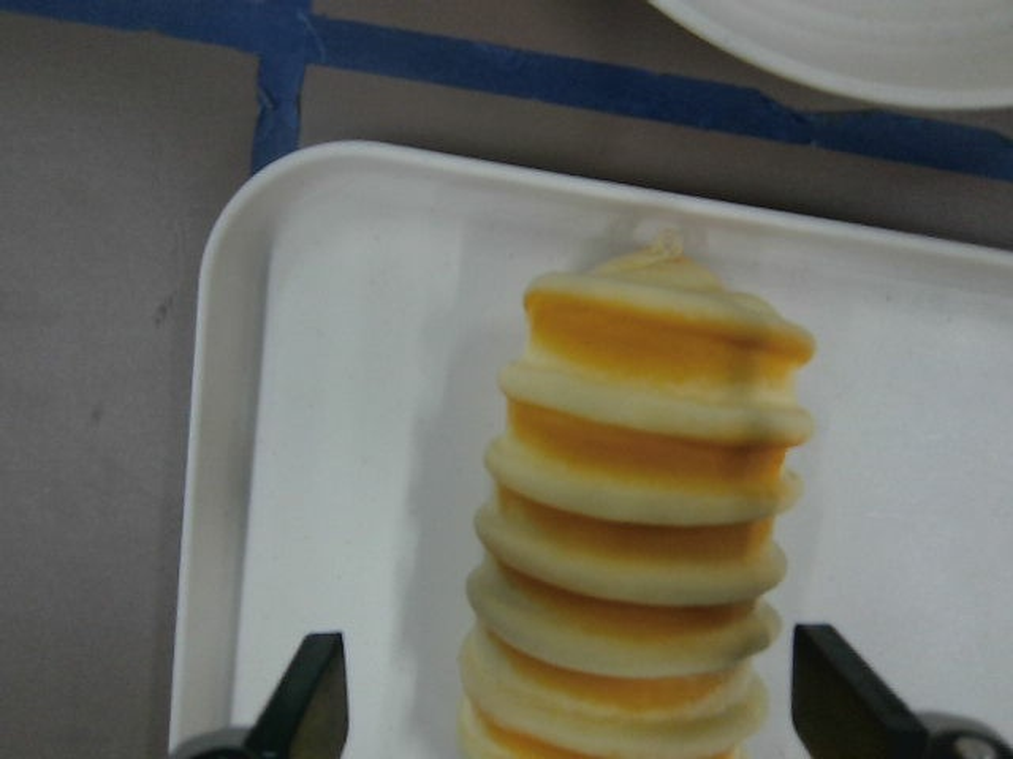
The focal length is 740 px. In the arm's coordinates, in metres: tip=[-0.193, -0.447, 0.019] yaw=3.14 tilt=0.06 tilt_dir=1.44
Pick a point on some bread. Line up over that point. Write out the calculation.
Bread: pixel (649, 476)
Where the gripper would land: (563, 644)
Error right in the image ≈ 0.015 m
Error up in the image ≈ 0.044 m
Image right, in the arm's axes = (cos(yaw), sin(yaw)) = (cos(3.14), sin(3.14)) = (-1.000, 0.002)
Image up, in the arm's axes = (-sin(yaw), cos(yaw)) = (-0.002, -1.000)
Move = error right × image right + error up × image up = 0.015 × (-1.000, 0.002) + 0.044 × (-0.002, -1.000) = (-0.015, -0.044) m
New position = tip + move = (-0.193, -0.447) + (-0.015, -0.044) = (-0.208, -0.491) m
Length of the move = √((-0.015)² + (-0.044)²) = 0.046 m
Lined up to begin with (within 0.02 m)? 0.046 ≥ 0.02, so no
